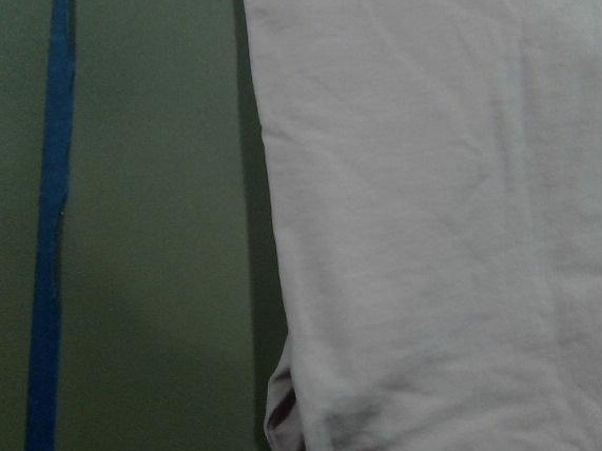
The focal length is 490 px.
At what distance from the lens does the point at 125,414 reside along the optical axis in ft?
0.566

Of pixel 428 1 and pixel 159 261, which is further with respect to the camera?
pixel 428 1

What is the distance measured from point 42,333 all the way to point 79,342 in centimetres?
1.3

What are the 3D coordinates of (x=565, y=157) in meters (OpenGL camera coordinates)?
(0.105, 0.027, -0.194)

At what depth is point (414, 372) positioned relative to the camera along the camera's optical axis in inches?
6.93

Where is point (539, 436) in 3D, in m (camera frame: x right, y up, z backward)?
(0.087, -0.078, -0.178)

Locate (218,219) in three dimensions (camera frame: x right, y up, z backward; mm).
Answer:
(-31, 2, -183)

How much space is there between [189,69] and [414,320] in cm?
12.8

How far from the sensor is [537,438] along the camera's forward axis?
17.7 cm

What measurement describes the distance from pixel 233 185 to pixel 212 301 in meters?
0.044

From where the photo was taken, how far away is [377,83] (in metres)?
0.195

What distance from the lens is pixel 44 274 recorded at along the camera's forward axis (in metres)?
0.177

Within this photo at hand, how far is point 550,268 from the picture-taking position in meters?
0.186

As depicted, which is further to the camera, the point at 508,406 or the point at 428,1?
the point at 428,1

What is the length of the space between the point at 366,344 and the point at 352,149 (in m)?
0.074

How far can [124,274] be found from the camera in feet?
0.587

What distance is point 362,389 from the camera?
0.170 m

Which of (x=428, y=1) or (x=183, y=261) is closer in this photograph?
(x=183, y=261)

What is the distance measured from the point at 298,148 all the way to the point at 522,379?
121mm

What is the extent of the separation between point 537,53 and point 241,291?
0.152 metres

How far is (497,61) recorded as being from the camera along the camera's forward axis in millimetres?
198
